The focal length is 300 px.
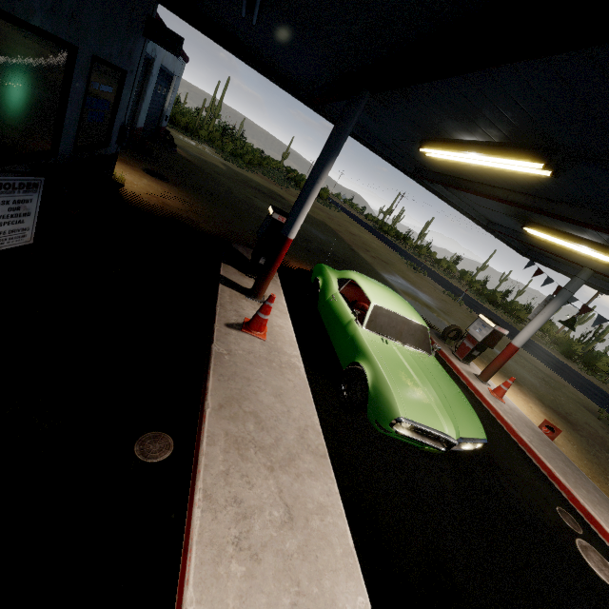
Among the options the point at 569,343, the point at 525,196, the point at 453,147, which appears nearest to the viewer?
the point at 453,147

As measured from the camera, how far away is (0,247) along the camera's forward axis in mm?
3648

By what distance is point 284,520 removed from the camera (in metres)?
2.64

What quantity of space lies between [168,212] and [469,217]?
944 cm

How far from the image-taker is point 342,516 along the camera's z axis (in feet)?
9.70

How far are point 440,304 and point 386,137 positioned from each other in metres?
12.8

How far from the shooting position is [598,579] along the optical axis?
14.5ft

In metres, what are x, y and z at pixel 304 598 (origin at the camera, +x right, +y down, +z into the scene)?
(0.00, 2.16, 2.24)

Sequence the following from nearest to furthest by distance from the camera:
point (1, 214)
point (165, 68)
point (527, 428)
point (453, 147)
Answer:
point (1, 214), point (453, 147), point (527, 428), point (165, 68)

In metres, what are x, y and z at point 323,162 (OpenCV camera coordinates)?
(0.30, -2.29, 4.91)

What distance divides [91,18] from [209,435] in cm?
594

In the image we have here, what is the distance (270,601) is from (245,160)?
127ft

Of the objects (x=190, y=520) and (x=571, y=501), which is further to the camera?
(x=571, y=501)

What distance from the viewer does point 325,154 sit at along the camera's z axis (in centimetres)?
487

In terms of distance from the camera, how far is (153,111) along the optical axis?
45.1 feet

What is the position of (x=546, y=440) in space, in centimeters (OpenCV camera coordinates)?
(601, 336, 755)

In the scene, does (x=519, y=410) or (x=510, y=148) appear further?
(x=519, y=410)

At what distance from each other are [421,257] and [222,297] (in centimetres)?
4588

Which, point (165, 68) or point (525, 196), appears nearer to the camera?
point (525, 196)

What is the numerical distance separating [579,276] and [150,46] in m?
14.2

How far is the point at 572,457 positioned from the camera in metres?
7.86

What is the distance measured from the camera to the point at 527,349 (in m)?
18.9

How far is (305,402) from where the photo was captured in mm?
4117
